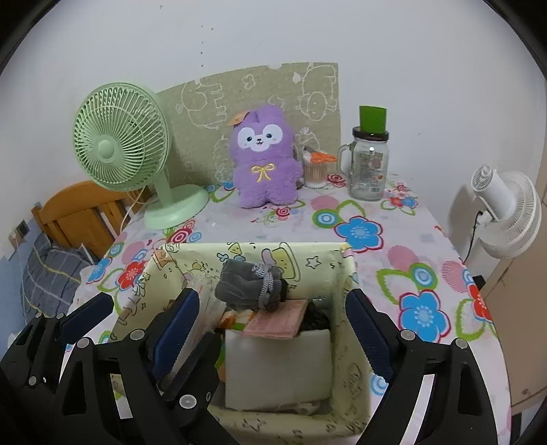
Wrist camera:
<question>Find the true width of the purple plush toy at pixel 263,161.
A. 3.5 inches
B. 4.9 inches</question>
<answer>B</answer>
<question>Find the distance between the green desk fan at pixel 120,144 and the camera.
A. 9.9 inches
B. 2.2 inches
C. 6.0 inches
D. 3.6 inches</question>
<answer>A</answer>
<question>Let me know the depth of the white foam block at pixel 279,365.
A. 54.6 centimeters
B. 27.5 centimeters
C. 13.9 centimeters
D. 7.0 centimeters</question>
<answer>C</answer>
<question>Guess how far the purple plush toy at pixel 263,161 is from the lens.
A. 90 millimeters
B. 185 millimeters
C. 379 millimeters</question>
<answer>C</answer>
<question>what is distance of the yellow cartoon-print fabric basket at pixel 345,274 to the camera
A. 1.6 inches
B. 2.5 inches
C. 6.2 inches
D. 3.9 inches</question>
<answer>C</answer>
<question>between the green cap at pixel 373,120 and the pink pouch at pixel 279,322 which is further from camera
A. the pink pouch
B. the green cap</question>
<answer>B</answer>
